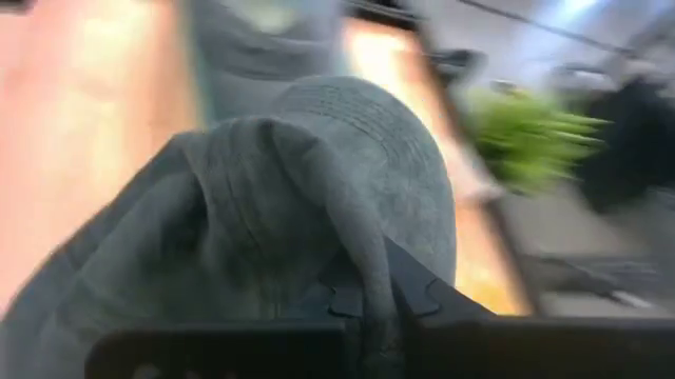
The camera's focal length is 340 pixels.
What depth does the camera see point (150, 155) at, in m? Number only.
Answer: 0.322
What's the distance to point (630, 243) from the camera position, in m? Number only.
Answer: 1.879
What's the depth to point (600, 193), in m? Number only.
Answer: 1.833
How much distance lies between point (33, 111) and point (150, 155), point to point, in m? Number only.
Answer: 0.104
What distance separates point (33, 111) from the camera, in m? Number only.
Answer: 0.302
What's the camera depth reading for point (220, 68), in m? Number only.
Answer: 0.313
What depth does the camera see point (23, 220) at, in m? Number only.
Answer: 0.260
